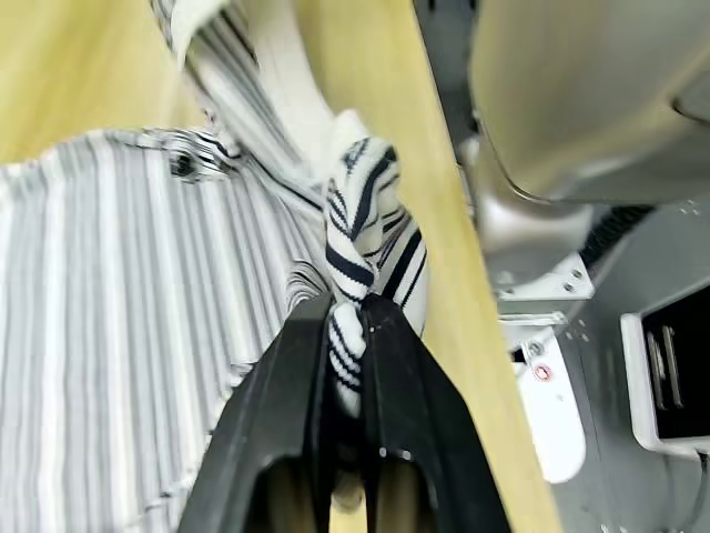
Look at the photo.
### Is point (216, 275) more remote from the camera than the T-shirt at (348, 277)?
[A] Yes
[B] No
[A]

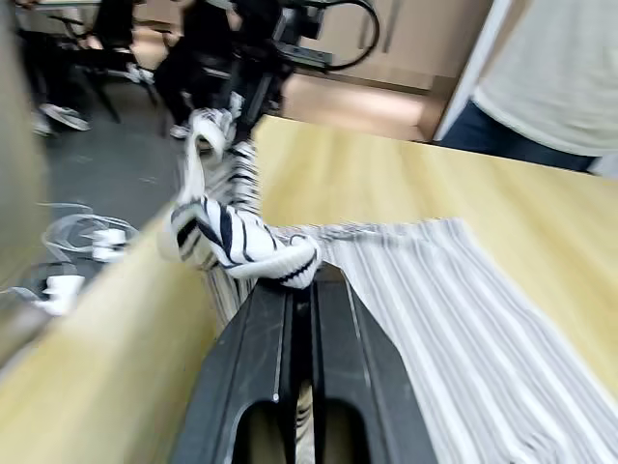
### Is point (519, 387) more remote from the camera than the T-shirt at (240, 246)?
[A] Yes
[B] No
[A]

